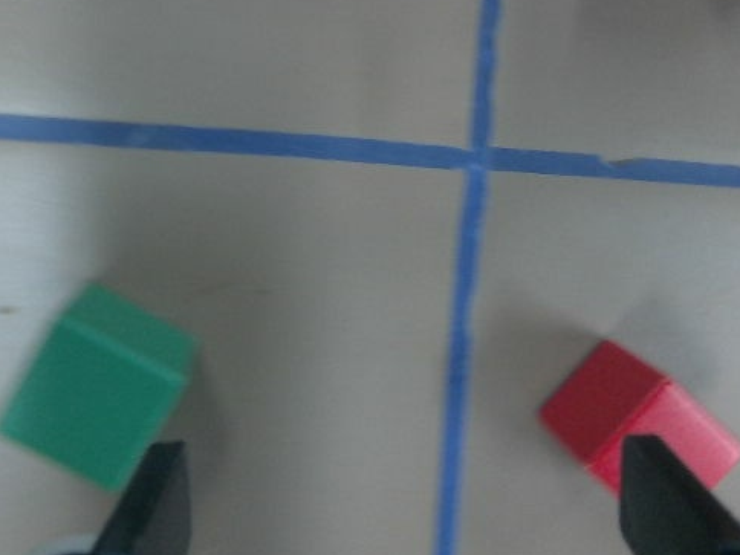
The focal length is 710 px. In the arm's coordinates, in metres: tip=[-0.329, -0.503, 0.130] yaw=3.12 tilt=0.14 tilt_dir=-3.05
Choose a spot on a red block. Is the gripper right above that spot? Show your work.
Red block: pixel (616, 396)
Going straight down, the gripper lands at: (328, 302)
Offset right in the image ≈ 0.114 m
Offset up in the image ≈ -0.038 m
Image right, in the arm's axes = (cos(yaw), sin(yaw)) = (cos(3.12), sin(3.12)) = (-1.000, 0.022)
Image up, in the arm's axes = (-sin(yaw), cos(yaw)) = (-0.022, -1.000)
Move = offset right * image right + offset up * image up = 0.114 * (-1.000, 0.022) + (-0.038) * (-0.022, -1.000) = (-0.113, 0.041) m
New position = tip + move = (-0.329, -0.503) + (-0.113, 0.041) = (-0.442, -0.462) m
Length of the move = sqrt((-0.113)^2 + 0.041^2) = 0.120 m
Lined up (within 0.02 m)? 0.120 >= 0.02, so no
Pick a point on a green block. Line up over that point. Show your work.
Green block: pixel (106, 376)
Going straight down, the gripper lands at: (328, 302)
Offset right in the image ≈ -0.083 m
Offset up in the image ≈ -0.010 m
Image right, in the arm's axes = (cos(yaw), sin(yaw)) = (cos(3.12), sin(3.12)) = (-1.000, 0.022)
Image up, in the arm's axes = (-sin(yaw), cos(yaw)) = (-0.022, -1.000)
Move = offset right * image right + offset up * image up = -0.083 * (-1.000, 0.022) + (-0.010) * (-0.022, -1.000) = (0.083, 0.008) m
New position = tip + move = (-0.329, -0.503) + (0.083, 0.008) = (-0.246, -0.495) m
Length of the move = sqrt(0.083^2 + 0.008^2) = 0.083 m
Lined up to begin with (within 0.02 m)? 0.083 >= 0.02, so no
